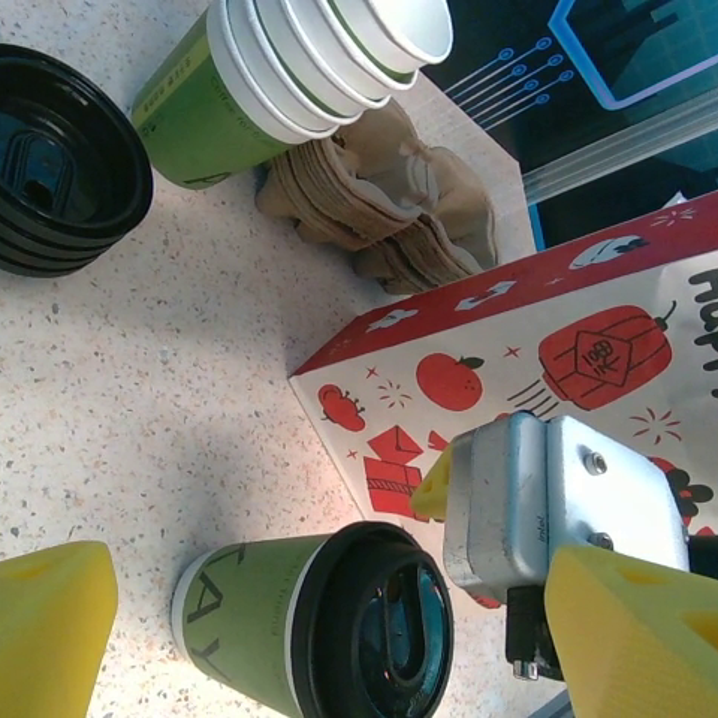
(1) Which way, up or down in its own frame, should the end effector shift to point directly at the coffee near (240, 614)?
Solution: Down.
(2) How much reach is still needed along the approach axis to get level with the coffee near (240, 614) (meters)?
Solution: ~0.101 meters.
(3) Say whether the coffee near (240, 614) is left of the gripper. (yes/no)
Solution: Yes.
